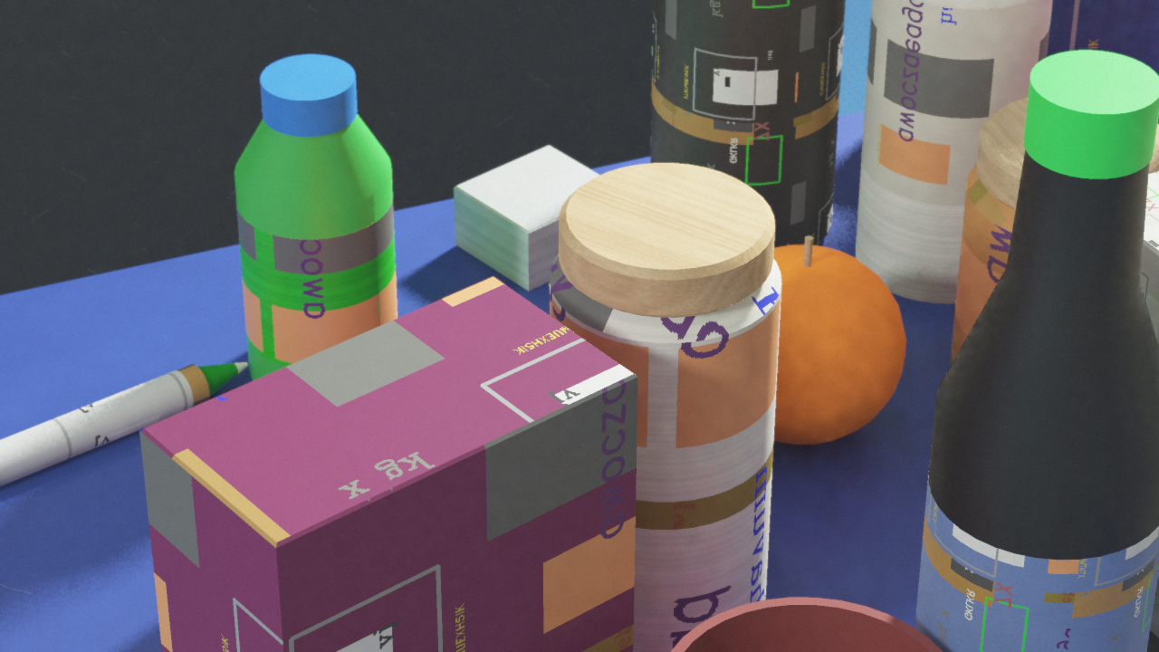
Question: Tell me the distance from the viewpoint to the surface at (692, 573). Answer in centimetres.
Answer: 79.0

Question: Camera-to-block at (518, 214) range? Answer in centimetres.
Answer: 99.8

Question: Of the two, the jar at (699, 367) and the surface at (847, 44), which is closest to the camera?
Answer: jar at (699, 367)

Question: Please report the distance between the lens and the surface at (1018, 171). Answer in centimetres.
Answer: 88.7

